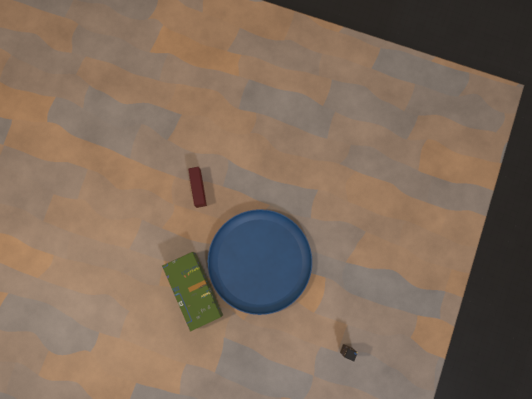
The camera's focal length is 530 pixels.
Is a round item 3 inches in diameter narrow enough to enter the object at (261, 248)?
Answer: yes
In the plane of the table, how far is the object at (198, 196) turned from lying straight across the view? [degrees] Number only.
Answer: 80
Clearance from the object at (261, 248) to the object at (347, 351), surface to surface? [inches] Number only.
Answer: 4
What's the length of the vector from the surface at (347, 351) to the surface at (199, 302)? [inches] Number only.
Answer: 9
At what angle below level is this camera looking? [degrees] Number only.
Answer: 82
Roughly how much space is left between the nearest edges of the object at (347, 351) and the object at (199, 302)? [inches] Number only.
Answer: 7
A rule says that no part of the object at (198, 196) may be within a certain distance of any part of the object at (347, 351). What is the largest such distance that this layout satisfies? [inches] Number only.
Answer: 12
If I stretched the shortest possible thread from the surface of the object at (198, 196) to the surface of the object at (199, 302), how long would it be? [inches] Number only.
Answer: 3
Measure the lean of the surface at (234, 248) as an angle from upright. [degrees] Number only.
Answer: 90
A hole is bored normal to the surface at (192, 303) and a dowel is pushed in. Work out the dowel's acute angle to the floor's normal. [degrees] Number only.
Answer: 0
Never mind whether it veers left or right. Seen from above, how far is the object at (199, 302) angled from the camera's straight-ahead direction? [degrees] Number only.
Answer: 25
